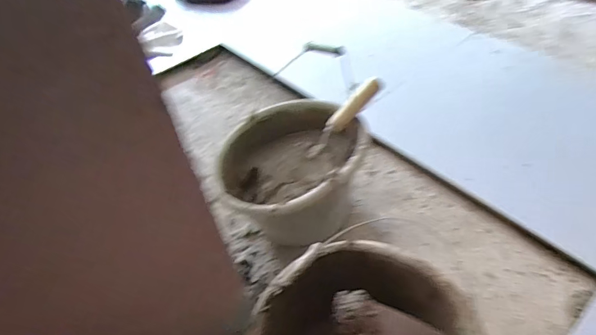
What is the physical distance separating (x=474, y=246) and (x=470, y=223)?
0.169ft

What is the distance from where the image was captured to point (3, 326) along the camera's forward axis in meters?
0.282

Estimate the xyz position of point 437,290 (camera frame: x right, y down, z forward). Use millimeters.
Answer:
(182, 161, 486)

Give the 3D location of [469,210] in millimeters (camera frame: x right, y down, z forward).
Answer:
(367, 92, 793)

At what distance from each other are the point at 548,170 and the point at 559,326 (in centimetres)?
37.8

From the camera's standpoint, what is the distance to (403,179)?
0.865 meters

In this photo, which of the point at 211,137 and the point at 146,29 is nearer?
the point at 211,137

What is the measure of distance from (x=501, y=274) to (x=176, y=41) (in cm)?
122.0

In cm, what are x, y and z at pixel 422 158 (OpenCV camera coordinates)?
(30.3, -2.3, 90.3)

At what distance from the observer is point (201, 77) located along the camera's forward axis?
1.232 m

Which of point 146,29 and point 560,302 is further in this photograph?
point 146,29

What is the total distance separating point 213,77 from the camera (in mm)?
1245

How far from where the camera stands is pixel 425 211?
31.17 inches

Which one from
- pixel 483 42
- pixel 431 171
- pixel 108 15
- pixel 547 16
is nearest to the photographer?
pixel 108 15

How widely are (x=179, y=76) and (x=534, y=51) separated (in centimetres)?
113.3

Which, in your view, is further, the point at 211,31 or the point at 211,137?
the point at 211,31

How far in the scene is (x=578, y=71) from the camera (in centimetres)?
110.4

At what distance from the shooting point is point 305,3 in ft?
5.039

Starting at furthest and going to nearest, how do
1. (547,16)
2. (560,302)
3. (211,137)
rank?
(547,16) > (211,137) > (560,302)

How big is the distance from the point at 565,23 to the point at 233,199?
127.5 cm

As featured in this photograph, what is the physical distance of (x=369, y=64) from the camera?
3.698 ft

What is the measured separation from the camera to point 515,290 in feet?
2.189

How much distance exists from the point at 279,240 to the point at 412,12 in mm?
1052
